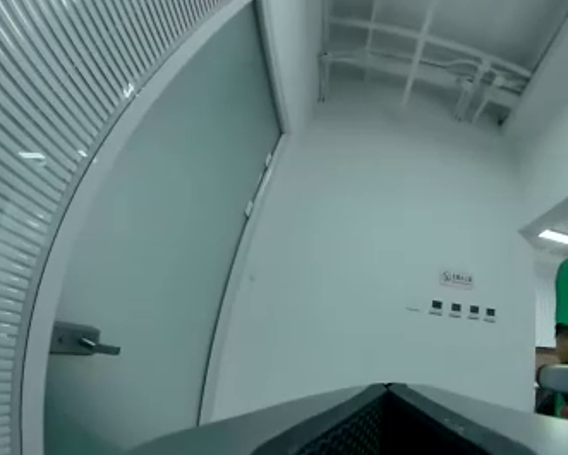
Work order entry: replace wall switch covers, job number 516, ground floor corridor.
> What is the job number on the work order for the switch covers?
Job number 516
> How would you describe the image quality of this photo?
The picture is a bit soft and low in detail, with a cool greenish tint and wide-angle distortion.
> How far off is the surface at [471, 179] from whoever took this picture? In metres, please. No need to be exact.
It's 1.6 metres away.
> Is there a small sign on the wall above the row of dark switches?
Yes, there is.
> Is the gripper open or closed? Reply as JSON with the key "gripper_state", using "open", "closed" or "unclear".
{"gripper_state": "unclear"}
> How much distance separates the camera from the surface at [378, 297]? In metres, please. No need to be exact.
Roughly 1.4 metres from the viewpoint.
